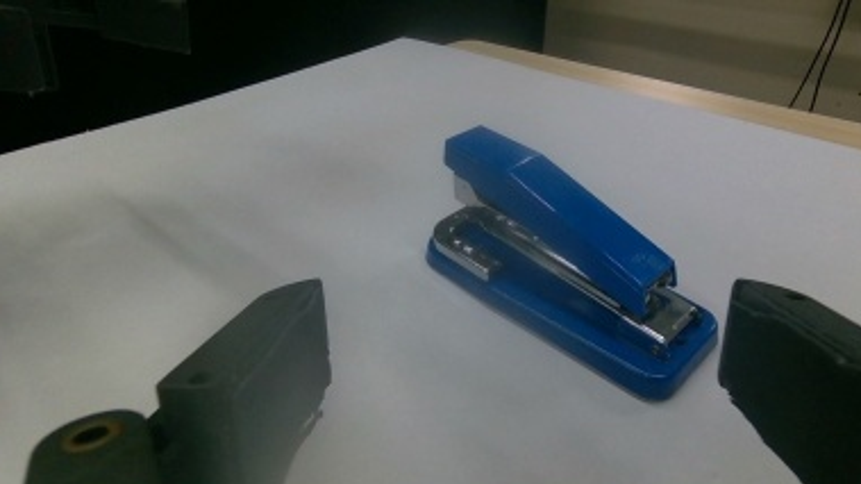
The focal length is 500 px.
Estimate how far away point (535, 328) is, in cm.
20.4
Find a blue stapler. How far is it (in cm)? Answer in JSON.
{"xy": [537, 248], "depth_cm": 20.9}
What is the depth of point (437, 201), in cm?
29.3
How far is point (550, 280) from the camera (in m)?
0.206
